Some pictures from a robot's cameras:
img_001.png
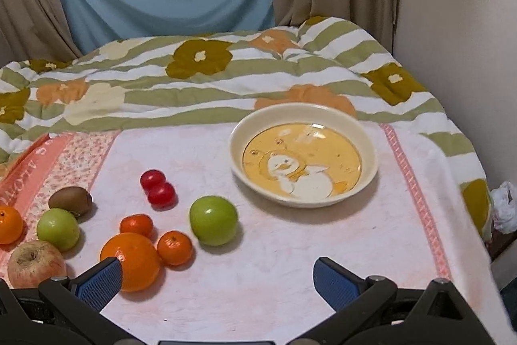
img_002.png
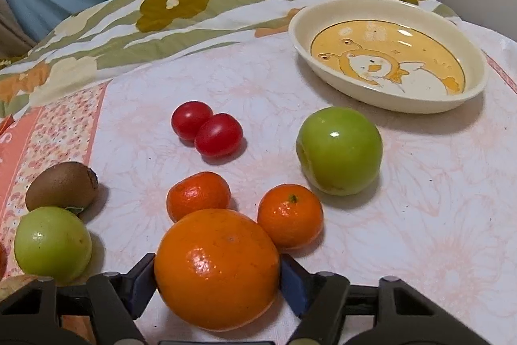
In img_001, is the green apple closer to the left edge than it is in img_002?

Yes

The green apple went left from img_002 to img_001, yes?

Yes

